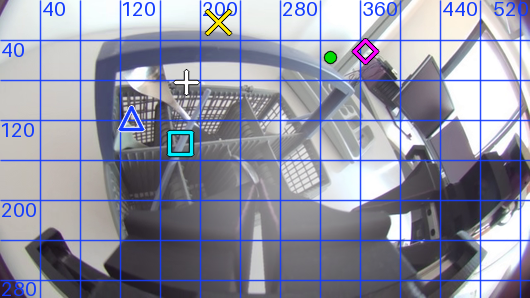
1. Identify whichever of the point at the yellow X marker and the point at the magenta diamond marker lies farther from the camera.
point at the magenta diamond marker
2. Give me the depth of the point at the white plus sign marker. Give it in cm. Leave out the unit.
35.5
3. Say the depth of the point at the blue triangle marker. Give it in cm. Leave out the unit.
17.3
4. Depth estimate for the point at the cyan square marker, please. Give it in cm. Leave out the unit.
14.4
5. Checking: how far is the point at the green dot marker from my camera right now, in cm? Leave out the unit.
118.5
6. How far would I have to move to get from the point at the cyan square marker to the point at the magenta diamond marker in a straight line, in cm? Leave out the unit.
94.7
